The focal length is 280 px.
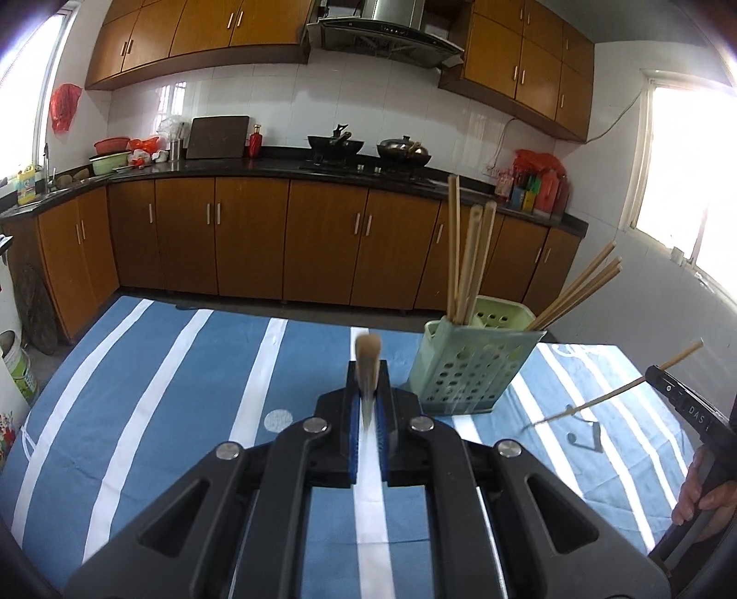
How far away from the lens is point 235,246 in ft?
4.370

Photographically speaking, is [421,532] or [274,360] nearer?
[421,532]

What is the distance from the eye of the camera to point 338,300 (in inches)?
62.61

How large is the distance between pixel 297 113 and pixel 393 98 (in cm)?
63.1

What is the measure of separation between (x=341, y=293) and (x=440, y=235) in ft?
2.068

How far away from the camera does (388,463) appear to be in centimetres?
7.0

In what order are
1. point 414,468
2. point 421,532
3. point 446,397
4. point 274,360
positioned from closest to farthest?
point 414,468
point 421,532
point 446,397
point 274,360

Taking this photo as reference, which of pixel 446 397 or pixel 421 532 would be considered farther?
pixel 446 397

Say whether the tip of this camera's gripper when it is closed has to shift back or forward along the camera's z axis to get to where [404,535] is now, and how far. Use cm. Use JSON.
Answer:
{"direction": "forward", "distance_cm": 6.3}

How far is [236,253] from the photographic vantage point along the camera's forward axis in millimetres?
1351

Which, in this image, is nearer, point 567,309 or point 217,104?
point 567,309

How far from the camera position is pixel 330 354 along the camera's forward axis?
0.401 m

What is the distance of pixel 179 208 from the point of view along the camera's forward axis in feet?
3.823

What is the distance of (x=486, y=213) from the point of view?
170mm

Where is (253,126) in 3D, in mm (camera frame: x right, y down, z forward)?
(-747, -1138, 1488)

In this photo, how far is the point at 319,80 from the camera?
139.4 cm

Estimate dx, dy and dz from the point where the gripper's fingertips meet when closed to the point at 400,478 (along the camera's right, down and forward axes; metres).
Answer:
(0.009, 0.015, -0.062)

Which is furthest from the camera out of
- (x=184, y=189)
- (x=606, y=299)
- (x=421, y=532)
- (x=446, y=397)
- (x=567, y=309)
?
(x=606, y=299)

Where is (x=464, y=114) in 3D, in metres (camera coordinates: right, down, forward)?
(0.681, -1.322, 1.600)

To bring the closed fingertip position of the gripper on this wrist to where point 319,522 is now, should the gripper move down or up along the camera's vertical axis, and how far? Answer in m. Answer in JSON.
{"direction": "down", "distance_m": 0.165}

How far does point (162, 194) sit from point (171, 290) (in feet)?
1.902

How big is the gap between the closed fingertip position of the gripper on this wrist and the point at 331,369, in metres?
0.255

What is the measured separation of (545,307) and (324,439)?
2.230 m

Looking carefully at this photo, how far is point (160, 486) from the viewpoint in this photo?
0.567 feet

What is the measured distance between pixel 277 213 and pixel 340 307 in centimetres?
66.8

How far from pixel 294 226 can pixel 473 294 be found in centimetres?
124.6

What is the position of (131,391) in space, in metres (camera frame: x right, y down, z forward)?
(-0.296, 0.114, 0.249)
